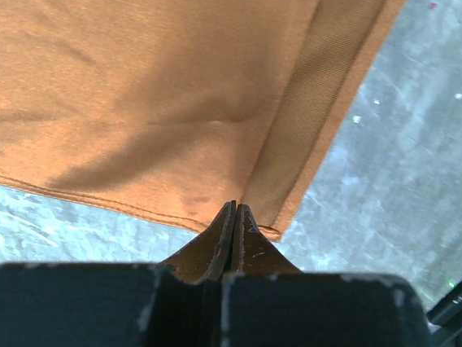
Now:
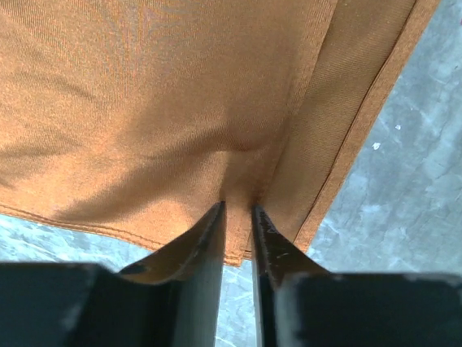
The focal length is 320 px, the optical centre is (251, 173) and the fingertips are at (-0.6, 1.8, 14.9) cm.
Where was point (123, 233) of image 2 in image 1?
[114, 204]
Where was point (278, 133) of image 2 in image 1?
[269, 104]
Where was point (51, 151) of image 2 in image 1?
[47, 116]
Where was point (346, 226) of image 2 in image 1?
[327, 199]
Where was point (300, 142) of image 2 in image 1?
[289, 113]
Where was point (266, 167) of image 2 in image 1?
[256, 138]
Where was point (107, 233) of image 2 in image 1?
[97, 203]
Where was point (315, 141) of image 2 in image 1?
[303, 112]
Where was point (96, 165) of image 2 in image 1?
[93, 130]
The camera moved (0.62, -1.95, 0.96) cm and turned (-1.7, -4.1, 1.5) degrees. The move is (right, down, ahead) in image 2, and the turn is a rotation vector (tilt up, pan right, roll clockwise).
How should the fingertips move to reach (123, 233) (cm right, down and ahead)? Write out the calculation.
In image 1: (114, 204)
Lens distortion: small
Without the rotation = (114, 204) rotated by (1.7, 4.1, -1.5) degrees = (141, 197)
Parallax in y = 197 - 233 = -36 px
Pixels from centre = 197 - 173 = 24 px
Depth = (focal length * move down - pixels from centre * move ahead) / parallax = (320 * (-1.95) - 24 * 0.96) / (-36) = (-624 - 23.04) / (-36) = -647.04 / (-36) = 18.0 cm
Right of the camera = (x - centre x) * depth / focal length = (123 - 251) * 18.0 / 320 = -7.2 cm
Down from the camera = (y - centre y) * depth / focal length = (233 - 173) * 18.0 / 320 = 3.4 cm
Offset = (right, down, depth) - fingertips = (-7.2, 3.4, 18.0) - (-0.6, 1.8, 14.9) = (-6.6, 1.6, 3.1) cm
Between the fingers? no
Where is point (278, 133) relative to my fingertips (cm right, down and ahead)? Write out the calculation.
In image 1: (269, 104)
Lens distortion: small
Without the rotation = (269, 104) rotated by (1.7, 4.1, -1.5) degrees = (290, 93)
Parallax in y = 93 - 133 = -40 px
Pixels from centre = 93 - 173 = -80 px
Depth = (focal length * move down - pixels from centre * move ahead) / parallax = (320 * (-1.95) - (-80) * 0.96) / (-40) = (-624 - (-76.8)) / (-40) = -547.2 / (-40) = 13.7 cm
Right of the camera = (x - centre x) * depth / focal length = (278 - 251) * 13.7 / 320 = 1.2 cm
Down from the camera = (y - centre y) * depth / focal length = (133 - 173) * 13.7 / 320 = -1.7 cm
Offset = (right, down, depth) - fingertips = (1.2, -1.7, 13.7) - (-0.6, 1.8, 14.9) = (1.8, -3.5, -1.2) cm
Between the fingers? no
